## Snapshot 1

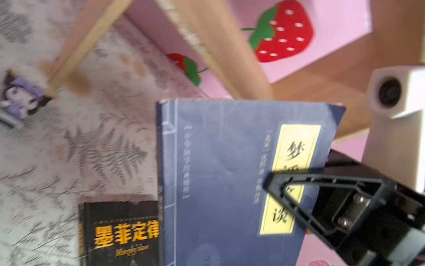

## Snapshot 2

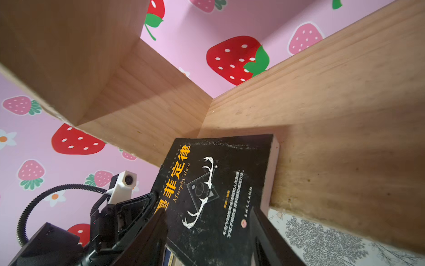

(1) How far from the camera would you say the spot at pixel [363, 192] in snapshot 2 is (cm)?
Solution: 10.2cm
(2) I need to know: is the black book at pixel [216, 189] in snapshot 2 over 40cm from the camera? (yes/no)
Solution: no
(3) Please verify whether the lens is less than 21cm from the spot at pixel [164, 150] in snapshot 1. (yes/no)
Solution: yes
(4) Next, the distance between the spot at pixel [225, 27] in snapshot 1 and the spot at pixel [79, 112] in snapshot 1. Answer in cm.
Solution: 26.6cm
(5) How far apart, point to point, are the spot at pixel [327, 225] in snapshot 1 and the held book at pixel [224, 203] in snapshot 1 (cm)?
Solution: 8.9cm
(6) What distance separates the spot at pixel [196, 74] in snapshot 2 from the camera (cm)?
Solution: 55.2cm
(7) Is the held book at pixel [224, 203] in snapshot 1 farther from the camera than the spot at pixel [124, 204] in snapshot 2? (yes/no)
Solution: no
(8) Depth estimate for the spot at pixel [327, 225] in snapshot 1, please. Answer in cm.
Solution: 17.9cm
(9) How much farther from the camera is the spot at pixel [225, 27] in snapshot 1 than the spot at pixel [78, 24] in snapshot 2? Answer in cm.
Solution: 26.2cm
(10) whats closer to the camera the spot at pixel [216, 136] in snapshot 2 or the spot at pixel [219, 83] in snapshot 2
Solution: the spot at pixel [216, 136] in snapshot 2
